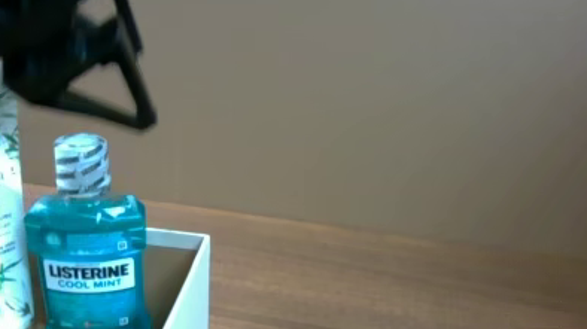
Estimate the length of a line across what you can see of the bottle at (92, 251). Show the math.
True size ≈ 6.9 cm
Edge pixels: (36, 254), (143, 249)
Size in the image = √((143 - 36)² + (254 - 249)²) = 107 px
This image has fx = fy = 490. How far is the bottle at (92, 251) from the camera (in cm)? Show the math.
Distance from the camera = focal length · true size / size in the image = 490 · 6.9 / 107 = 31.6 cm
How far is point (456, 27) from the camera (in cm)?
51.5
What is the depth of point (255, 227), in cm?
61.1
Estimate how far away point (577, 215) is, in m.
0.580
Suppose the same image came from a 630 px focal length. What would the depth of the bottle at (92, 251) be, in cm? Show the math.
Distance from the camera = focal length · true size / size in the image = 630 · 6.9 / 107 = 40.6 cm
